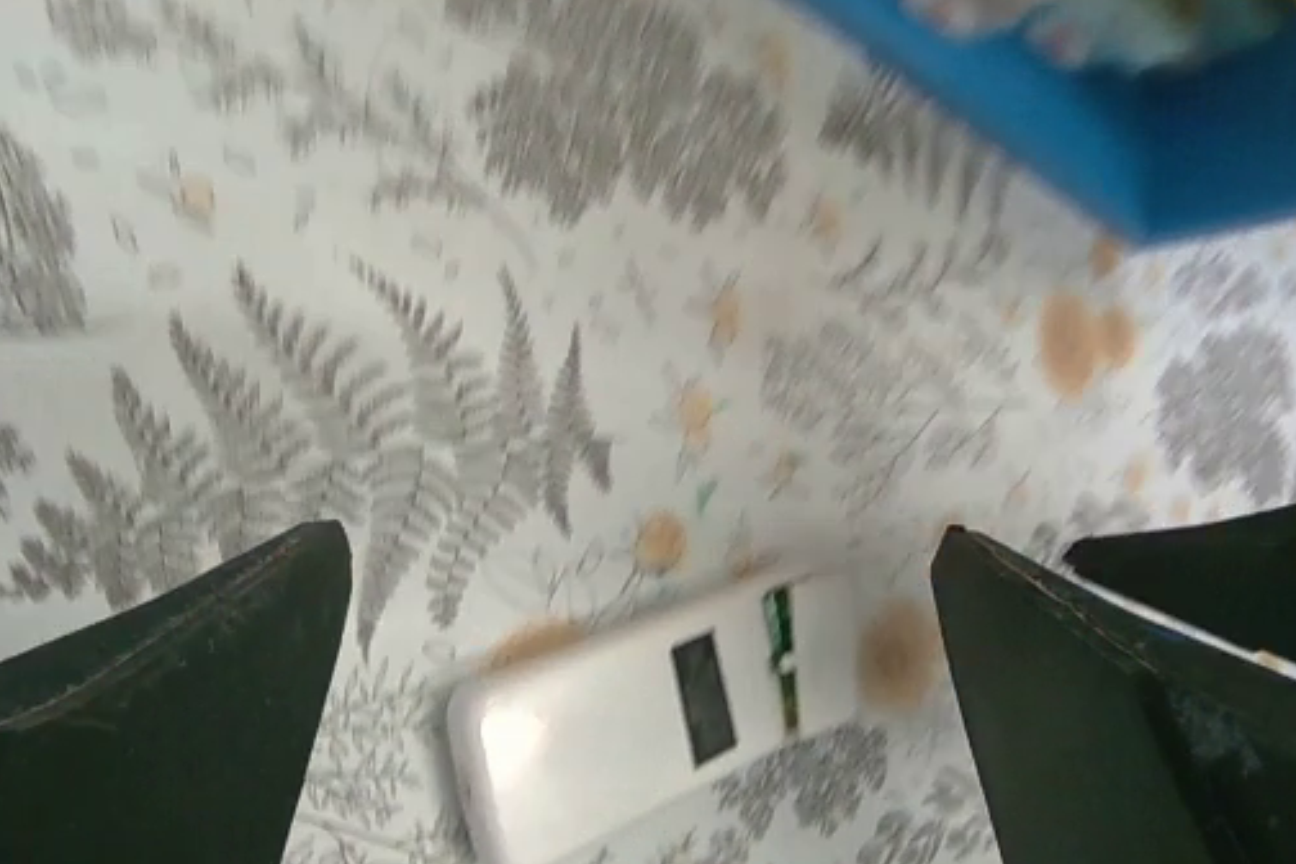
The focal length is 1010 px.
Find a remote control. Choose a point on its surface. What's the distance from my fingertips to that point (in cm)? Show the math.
Where the fingertips would meet: pixel (641, 550), depth ≈ 14.9 cm
Remote control: pixel (672, 713), depth ≈ 28.9 cm
Forward = object depth - fingertip depth = 28.9 - 14.9 = 14.0 cm
Right of the fingertips ≈ 0.8 cm
Down from the fingertips ≈ 6.4 cm
Total distance = √(forward² + right² + down²) = √(14.0² + 0.8² + 6.4²) = 15.4 cm
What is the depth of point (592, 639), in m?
0.279
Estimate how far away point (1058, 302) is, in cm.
44.4
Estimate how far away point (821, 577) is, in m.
0.333
